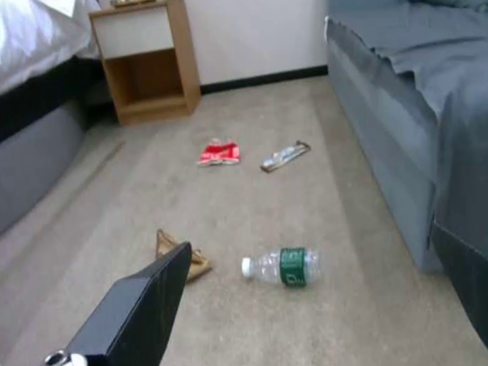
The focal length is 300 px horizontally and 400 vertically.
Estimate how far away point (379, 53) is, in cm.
73.3
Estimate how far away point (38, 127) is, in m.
1.186
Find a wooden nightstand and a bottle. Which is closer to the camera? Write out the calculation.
Wooden nightstand: pixel (144, 40), depth ≈ 150.8 cm
Bottle: pixel (293, 267), depth ≈ 64.3 cm
Depths: 64.3 < 150.8
Closer to the camera: bottle
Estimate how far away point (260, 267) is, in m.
0.681
